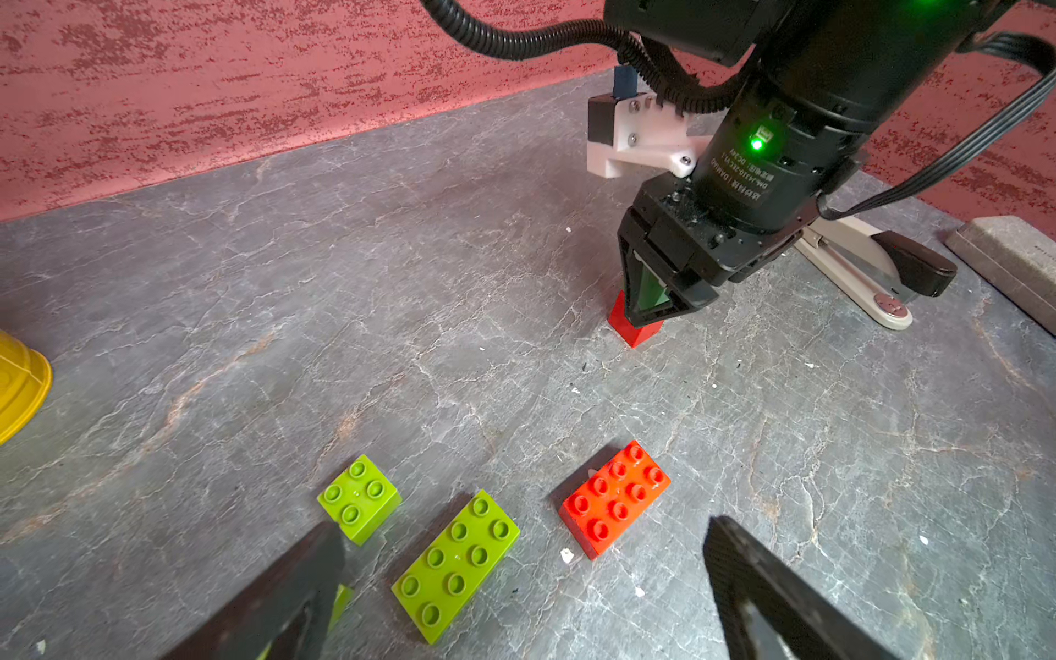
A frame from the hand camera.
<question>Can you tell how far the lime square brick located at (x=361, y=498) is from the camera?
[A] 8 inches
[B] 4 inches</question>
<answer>A</answer>
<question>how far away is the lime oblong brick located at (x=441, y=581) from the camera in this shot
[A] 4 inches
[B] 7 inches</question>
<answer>B</answer>
